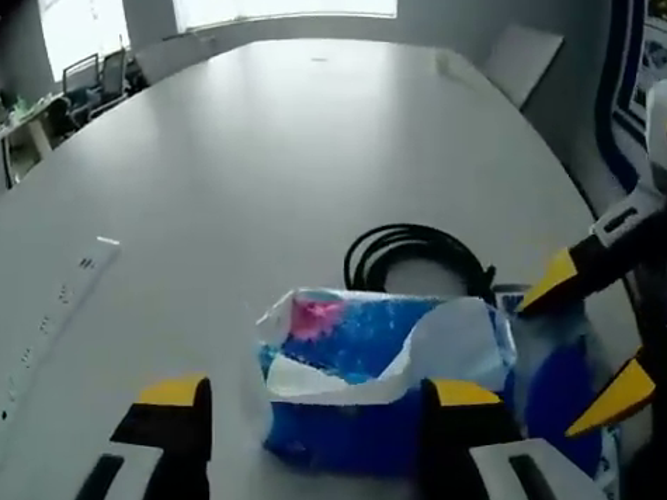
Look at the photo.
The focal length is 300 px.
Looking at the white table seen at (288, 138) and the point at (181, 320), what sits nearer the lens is the point at (181, 320).
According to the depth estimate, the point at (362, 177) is 342 mm from the camera.
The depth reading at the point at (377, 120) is 465 mm.
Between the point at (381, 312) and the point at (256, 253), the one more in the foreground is the point at (381, 312).
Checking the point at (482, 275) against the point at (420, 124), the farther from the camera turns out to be the point at (420, 124).
